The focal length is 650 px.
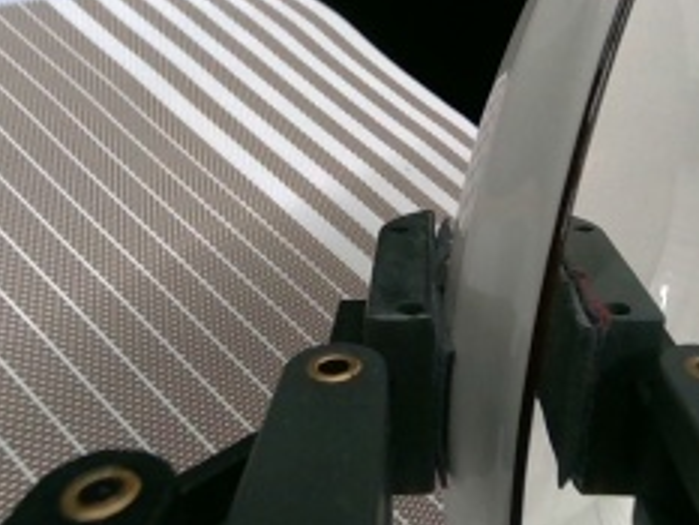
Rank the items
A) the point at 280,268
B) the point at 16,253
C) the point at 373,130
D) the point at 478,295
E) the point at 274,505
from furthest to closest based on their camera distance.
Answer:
the point at 373,130
the point at 280,268
the point at 16,253
the point at 478,295
the point at 274,505

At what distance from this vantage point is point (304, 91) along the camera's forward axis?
0.328 m

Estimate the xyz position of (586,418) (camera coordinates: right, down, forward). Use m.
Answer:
(0.028, 0.019, 0.076)

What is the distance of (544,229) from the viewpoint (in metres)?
0.069

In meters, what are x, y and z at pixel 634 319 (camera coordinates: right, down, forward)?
(0.034, 0.007, 0.074)

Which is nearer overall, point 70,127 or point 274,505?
point 274,505

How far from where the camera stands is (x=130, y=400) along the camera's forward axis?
0.199 meters

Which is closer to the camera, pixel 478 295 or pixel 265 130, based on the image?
pixel 478 295

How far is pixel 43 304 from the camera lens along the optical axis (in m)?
0.211

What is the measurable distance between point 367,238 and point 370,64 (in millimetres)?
140

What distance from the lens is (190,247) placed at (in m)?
0.241

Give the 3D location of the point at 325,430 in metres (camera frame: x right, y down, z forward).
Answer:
(-0.002, 0.016, 0.064)

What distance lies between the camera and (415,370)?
0.261 feet

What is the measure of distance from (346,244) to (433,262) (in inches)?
6.73

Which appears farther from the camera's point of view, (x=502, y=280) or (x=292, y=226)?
(x=292, y=226)

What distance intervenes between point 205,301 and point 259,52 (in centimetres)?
16.3

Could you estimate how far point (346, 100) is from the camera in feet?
1.100

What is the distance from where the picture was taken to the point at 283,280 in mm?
244

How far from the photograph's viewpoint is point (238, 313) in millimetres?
229

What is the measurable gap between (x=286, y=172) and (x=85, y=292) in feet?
0.326

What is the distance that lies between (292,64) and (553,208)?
29.3cm

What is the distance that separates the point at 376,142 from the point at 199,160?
89 millimetres

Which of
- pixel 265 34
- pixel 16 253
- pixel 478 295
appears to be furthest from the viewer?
pixel 265 34
